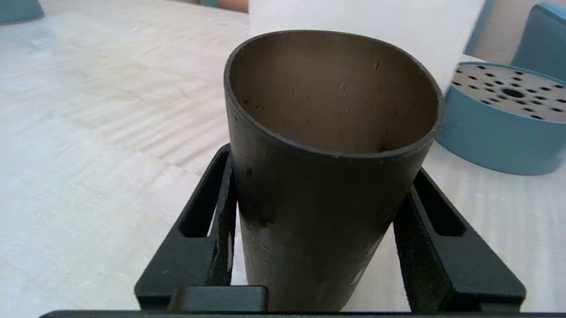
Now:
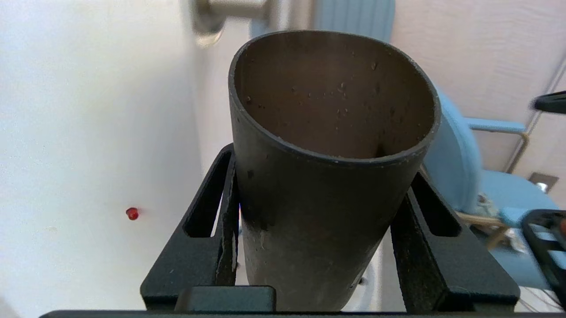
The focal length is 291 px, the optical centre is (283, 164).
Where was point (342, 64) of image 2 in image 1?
moved
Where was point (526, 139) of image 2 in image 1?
out of view
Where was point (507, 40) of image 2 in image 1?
out of view
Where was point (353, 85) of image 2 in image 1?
moved
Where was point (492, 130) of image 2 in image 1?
out of view
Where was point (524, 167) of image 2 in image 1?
out of view
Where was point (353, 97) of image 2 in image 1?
moved
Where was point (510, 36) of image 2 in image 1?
out of view
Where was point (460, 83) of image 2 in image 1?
out of view
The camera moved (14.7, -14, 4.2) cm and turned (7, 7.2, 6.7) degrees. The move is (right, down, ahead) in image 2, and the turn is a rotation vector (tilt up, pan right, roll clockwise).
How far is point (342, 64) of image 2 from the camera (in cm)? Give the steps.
Match in image 1: it moved, so can't triangulate
Depth by eye ≈ 13.4 cm
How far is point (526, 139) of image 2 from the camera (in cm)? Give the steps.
Match in image 1: out of view, so can't triangulate
Depth by eye ≈ 103.9 cm
